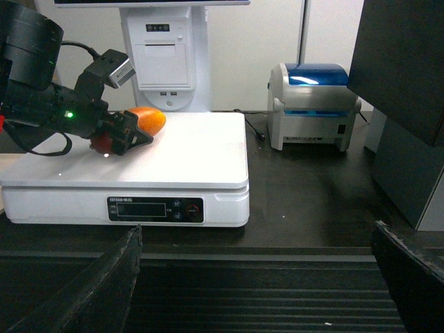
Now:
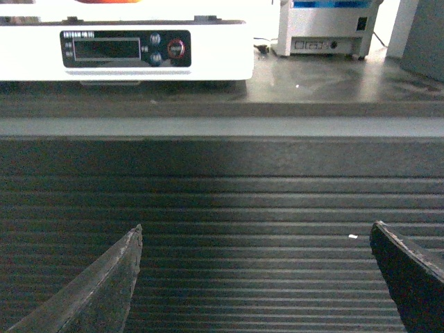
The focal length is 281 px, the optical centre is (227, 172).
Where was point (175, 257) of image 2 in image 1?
out of view
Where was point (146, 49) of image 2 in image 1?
[170, 210]
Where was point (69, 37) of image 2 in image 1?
[113, 201]
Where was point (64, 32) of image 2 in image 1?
[110, 198]
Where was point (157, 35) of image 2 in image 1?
[178, 201]
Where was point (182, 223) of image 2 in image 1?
[195, 315]
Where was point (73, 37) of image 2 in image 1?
[117, 201]
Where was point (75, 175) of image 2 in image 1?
hidden
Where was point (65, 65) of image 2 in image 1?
[110, 219]
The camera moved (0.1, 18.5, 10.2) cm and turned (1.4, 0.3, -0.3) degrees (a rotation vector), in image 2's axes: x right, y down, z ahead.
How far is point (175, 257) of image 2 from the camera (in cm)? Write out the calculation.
Same point in image 1: out of view, so can't triangulate
Depth by eye: about 38.6 cm
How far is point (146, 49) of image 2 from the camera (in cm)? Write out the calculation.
Same point in image 1: (170, 210)
Lens distortion: small
With the camera's turn undone = (170, 210) rotated by (-1.4, -0.3, 0.3) degrees = (168, 217)
Shift in y = 217 - 49 = 168 px
Pixels from centre = 217 - 172 = 45 px
Depth = (focal length * move down - pixels from centre * move ahead) / shift = (281 * 18.5 - 45 * 10.2) / 168 = (5198.5 - 459) / 168 = 4739.5 / 168 = 28.2 cm
